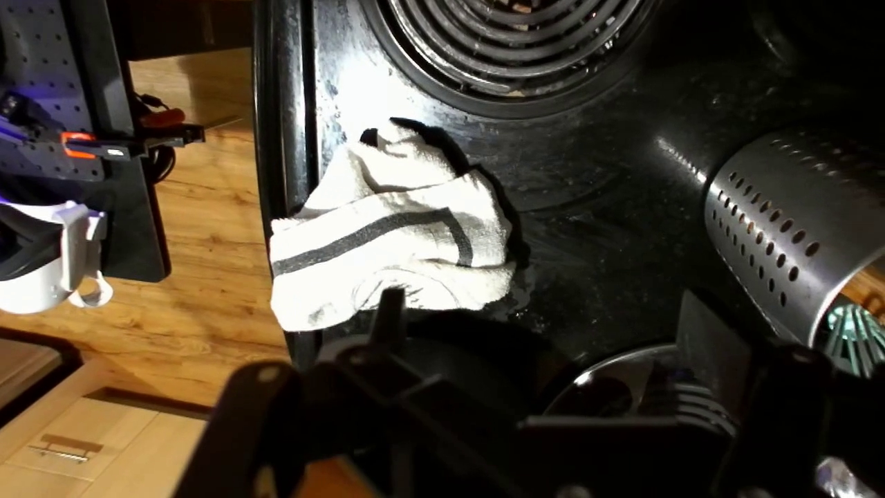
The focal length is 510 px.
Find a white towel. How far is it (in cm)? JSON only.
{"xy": [401, 225], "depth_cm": 37.2}
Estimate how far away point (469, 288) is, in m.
0.395
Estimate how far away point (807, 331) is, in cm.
23.7
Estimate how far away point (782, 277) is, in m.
0.263
